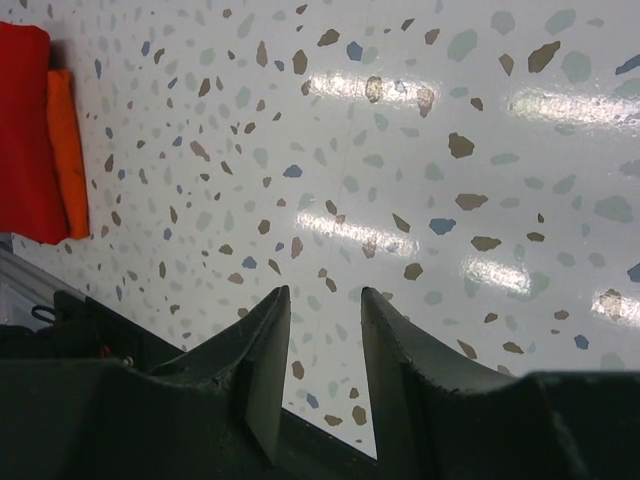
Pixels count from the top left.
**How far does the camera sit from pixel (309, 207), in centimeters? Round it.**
34 centimeters

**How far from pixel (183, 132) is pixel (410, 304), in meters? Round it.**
0.28 meters

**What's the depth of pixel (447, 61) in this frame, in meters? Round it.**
0.26 meters

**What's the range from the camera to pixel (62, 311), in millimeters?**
579 millimeters

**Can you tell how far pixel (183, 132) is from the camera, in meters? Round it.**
0.40 meters

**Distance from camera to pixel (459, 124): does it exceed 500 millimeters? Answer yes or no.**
no

